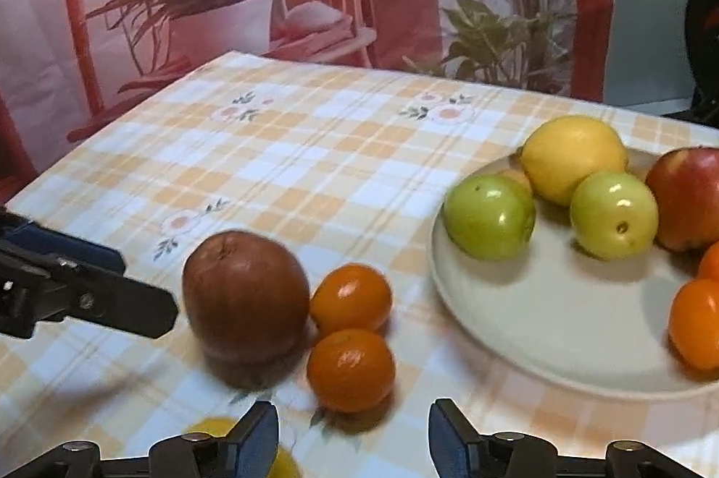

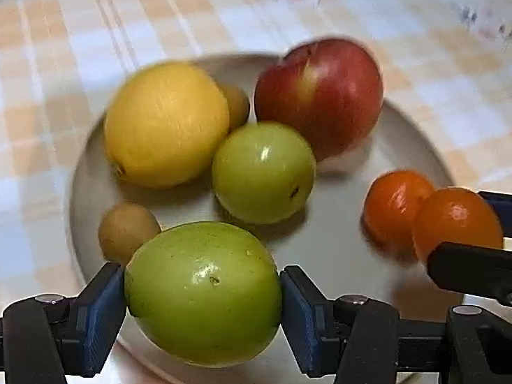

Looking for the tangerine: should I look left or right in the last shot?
Right

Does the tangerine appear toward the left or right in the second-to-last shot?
Right

